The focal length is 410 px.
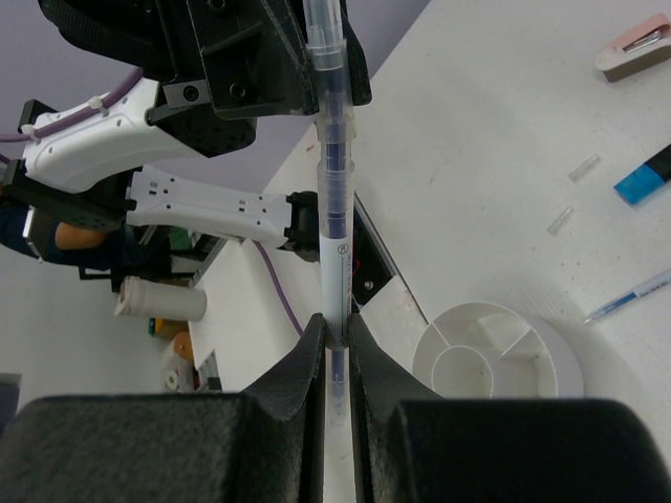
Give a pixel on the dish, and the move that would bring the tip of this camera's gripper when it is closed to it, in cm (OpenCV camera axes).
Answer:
(556, 361), offset (18.1, 6.9, 19.6)

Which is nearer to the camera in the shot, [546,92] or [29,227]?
[546,92]

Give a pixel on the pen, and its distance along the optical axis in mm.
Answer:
[333, 189], 113 mm

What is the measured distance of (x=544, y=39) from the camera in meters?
0.503

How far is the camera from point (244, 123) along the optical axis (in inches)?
11.21

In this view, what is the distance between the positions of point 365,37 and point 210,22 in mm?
663

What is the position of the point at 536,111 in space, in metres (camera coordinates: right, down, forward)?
(0.232, -0.176, 0.492)

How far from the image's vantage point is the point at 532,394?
392mm

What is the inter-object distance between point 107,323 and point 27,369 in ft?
1.619

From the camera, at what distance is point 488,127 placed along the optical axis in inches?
21.17

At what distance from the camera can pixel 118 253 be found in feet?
5.553

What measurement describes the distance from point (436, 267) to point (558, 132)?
21.6cm

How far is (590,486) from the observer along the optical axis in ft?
0.097

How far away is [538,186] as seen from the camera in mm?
474

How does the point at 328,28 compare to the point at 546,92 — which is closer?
the point at 328,28

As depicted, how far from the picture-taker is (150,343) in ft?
8.762

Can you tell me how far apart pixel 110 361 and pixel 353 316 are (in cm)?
273.8

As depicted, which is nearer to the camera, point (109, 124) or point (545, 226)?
point (109, 124)

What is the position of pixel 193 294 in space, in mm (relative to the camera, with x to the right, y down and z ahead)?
(-364, 90, 998)
